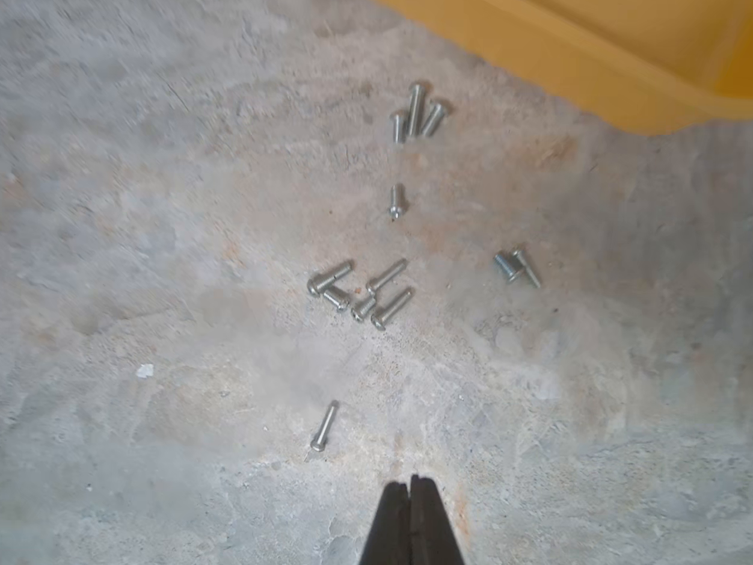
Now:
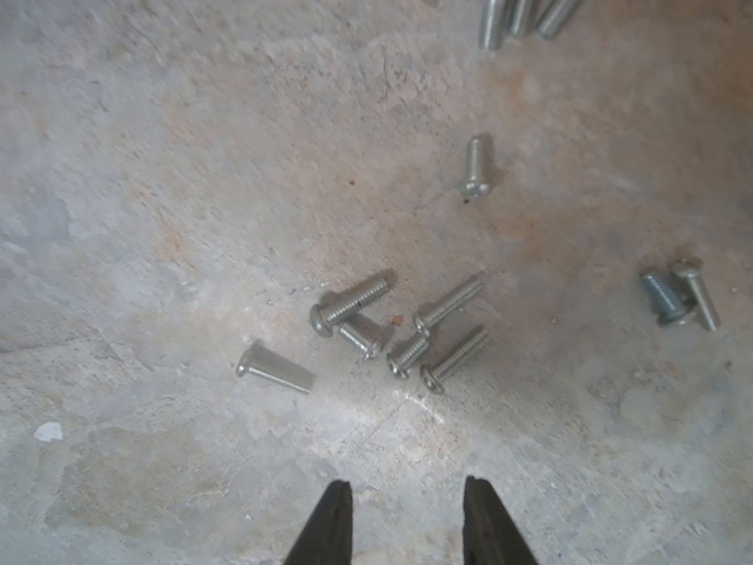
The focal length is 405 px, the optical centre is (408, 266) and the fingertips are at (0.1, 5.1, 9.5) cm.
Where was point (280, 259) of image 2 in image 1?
[290, 255]
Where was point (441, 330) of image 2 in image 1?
[383, 294]
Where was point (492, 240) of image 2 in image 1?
[409, 240]
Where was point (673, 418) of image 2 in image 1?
[529, 347]
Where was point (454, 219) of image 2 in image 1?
[387, 230]
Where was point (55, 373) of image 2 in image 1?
[155, 331]
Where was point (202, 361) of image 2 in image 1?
[243, 320]
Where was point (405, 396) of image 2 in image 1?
[363, 338]
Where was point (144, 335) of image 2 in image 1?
[210, 304]
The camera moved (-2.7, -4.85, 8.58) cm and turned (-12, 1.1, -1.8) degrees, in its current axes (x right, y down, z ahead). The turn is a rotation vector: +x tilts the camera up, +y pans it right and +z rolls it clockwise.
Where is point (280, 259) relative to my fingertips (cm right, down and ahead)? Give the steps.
Match in image 1: (290, 255)
Lens distortion: small
With the camera's turn undone = (290, 255) rotated by (12, -1.1, 1.8) degrees = (280, 164)
Shift in y = 164 - 259 = -95 px
Pixels from centre = 164 - 266 = -102 px
Depth = (focal length × move down - pixels from centre × move ahead) / shift = (405 × (-4.85) - (-102) × 8.58) / (-95) = (-1964.25 - (-875.16)) / (-95) = -1089.09 / (-95) = 11.5 cm
Right of the camera = (x - centre x) × depth / focal length = (280 - 408) × 11.5 / 405 = -3.6 cm
Down from the camera = (y - centre y) × depth / focal length = (259 - 266) × 11.5 / 405 = -0.2 cm
From the fingertips = (right, down, depth) - fingertips = (-3.6, -0.2, 11.5) - (0.1, 5.1, 9.5) = (-3.7, -5.3, 2.0) cm
Is that point where the fingertips would close? no
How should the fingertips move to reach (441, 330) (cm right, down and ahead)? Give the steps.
Match in image 1: (383, 294)
Lens distortion: small
With the camera's turn undone = (383, 294) rotated by (12, -1.1, 1.8) degrees = (375, 208)
Shift in y = 208 - 330 = -122 px
Pixels from centre = 208 - 266 = -58 px
Depth = (focal length × move down - pixels from centre × move ahead) / shift = (405 × (-4.85) - (-58) × 8.58) / (-122) = (-1964.25 - (-497.64)) / (-122) = -1466.61 / (-122) = 12.0 cm
Right of the camera = (x - centre x) × depth / focal length = (441 - 408) × 12.0 / 405 = 1.0 cm
Down from the camera = (y - centre y) × depth / focal length = (330 - 266) × 12.0 / 405 = 1.9 cm
From the fingertips = (right, down, depth) - fingertips = (1.0, 1.9, 12.0) - (0.1, 5.1, 9.5) = (0.9, -3.2, 2.5) cm
Is that point where the fingertips would close? no
